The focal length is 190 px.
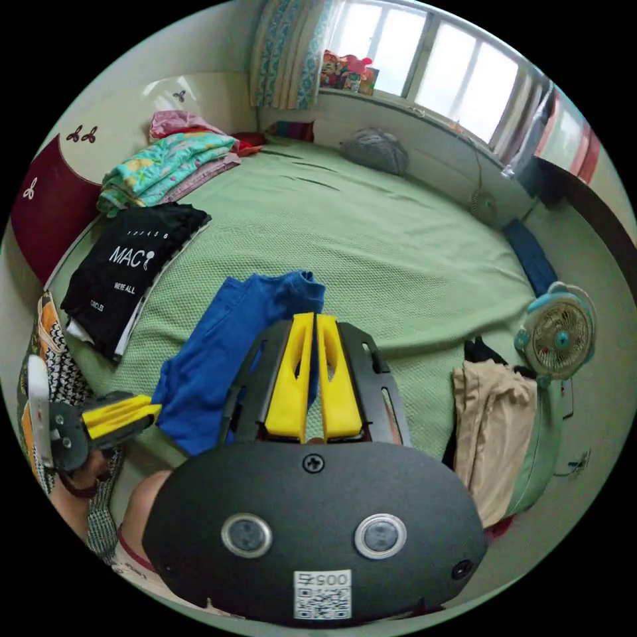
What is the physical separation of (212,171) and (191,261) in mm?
532

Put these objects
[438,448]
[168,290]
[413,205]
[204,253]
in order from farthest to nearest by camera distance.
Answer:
1. [413,205]
2. [204,253]
3. [168,290]
4. [438,448]

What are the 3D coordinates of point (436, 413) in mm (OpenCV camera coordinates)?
(193, 153, 251)

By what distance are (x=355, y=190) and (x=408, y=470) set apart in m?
0.770

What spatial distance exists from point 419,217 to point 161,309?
0.822 meters

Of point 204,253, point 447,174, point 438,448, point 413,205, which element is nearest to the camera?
point 438,448

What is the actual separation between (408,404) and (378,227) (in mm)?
449

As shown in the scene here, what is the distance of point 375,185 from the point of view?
65.9 cm

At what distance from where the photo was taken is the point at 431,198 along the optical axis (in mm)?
748

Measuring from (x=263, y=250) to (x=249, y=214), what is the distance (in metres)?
0.159

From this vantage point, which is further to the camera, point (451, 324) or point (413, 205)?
point (413, 205)

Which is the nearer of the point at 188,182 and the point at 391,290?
the point at 391,290

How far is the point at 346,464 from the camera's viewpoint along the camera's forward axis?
44mm

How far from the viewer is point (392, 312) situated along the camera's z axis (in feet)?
1.115

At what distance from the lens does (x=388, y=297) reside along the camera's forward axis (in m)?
0.358

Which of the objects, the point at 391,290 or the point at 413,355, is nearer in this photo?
the point at 413,355

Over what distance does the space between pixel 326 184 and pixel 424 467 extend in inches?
29.68

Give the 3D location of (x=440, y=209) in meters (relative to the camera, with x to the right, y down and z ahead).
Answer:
(0.582, -0.542, 0.690)

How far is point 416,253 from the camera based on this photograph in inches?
17.25

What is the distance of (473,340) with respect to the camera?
0.316 m

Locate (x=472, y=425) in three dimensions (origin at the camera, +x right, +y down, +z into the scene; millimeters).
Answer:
(241, 165, 206)

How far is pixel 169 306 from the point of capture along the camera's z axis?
26.9 centimetres

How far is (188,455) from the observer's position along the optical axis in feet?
0.588
